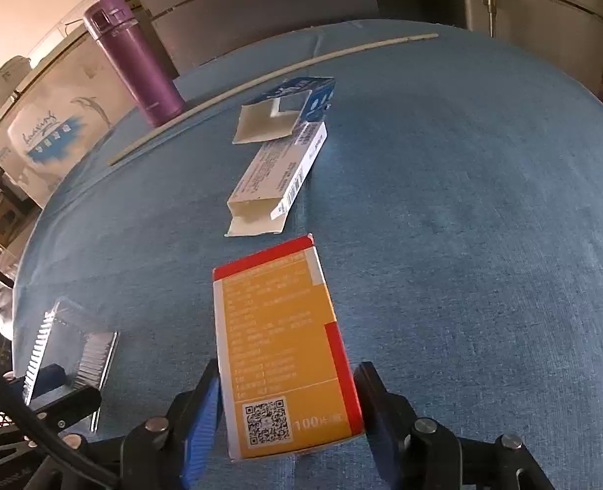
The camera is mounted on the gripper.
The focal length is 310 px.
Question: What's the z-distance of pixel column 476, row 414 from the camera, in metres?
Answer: Estimated at 0.105 metres.

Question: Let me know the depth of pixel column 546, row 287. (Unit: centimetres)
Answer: Its depth is about 12.9 centimetres.

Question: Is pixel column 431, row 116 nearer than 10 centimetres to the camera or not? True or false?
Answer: false

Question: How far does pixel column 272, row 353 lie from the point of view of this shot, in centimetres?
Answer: 9.9 centimetres, roughly.

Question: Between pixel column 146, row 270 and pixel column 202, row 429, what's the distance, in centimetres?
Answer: About 16.7 centimetres.

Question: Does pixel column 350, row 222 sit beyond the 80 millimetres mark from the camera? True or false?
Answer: true

